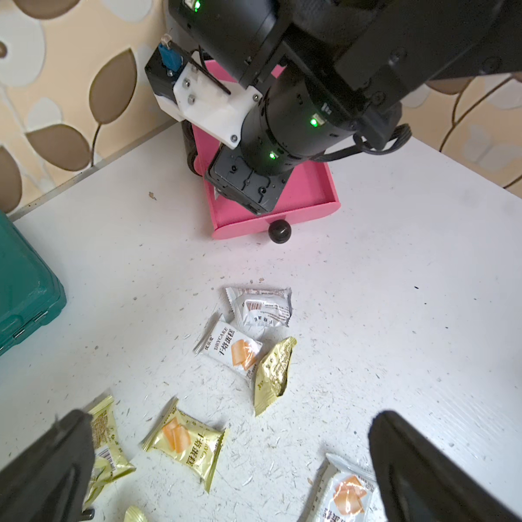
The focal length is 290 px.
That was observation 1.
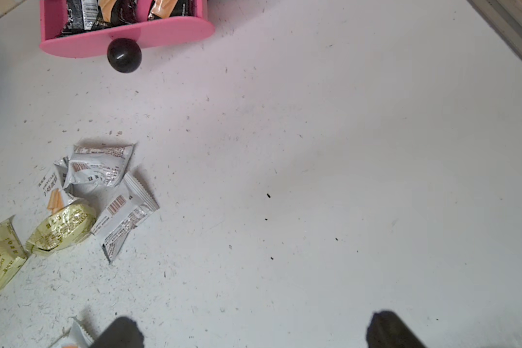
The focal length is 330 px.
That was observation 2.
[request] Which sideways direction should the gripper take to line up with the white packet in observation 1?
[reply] right
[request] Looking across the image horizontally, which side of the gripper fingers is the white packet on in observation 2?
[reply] left
